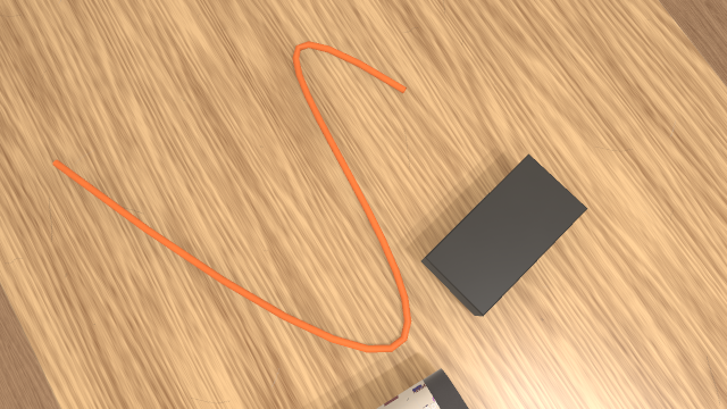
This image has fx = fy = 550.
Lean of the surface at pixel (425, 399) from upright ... 38°
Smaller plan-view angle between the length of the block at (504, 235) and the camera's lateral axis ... 44°
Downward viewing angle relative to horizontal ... 79°
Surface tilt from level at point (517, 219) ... 0°
